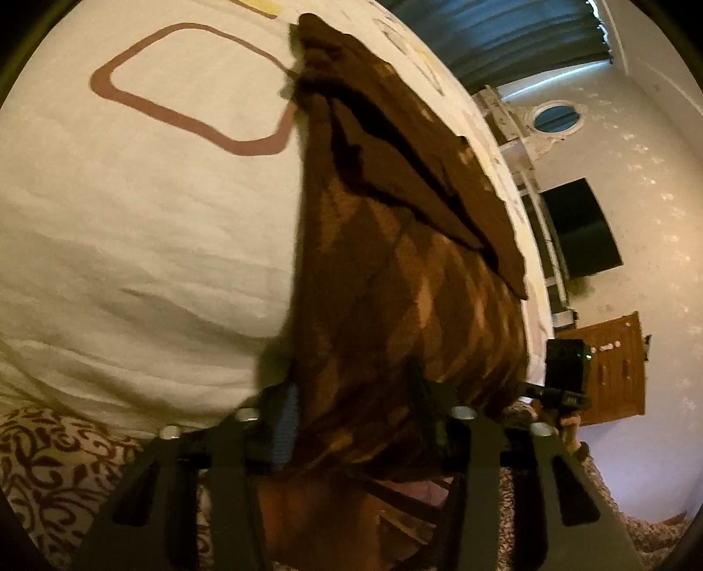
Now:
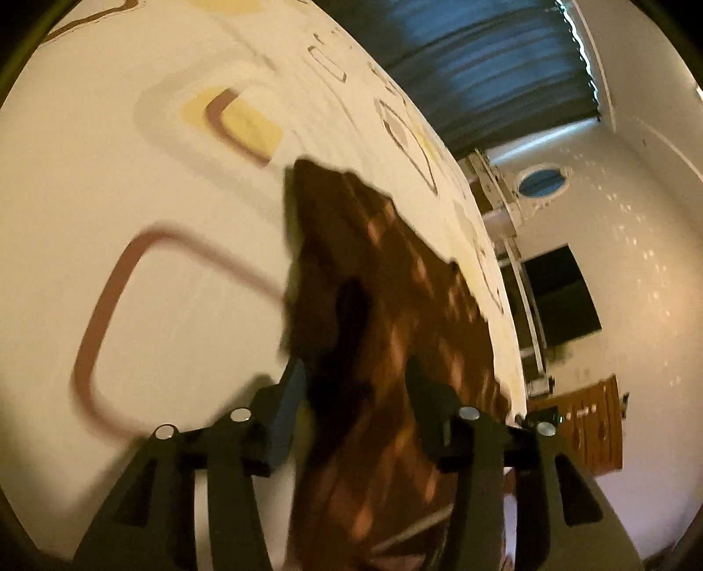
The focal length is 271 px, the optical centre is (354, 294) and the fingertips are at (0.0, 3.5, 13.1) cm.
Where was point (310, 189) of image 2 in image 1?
[313, 29]
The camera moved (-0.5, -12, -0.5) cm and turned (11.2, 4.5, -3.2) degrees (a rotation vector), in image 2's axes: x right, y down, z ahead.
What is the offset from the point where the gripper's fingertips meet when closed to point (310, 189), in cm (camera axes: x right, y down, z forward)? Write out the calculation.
Match in image 1: (313, 29)
Lens distortion: too large to triangulate
Estimated depth ≈ 18.6 cm
Right of the camera ≈ -3.2 cm
Down from the camera ≈ -7.7 cm
From the fingertips = (right, down, depth) - fingertips = (-3.2, -7.7, 18.6) - (0.0, 3.5, 13.1) = (-3.2, -11.2, 5.5) cm
Is that point where the fingertips would close? no
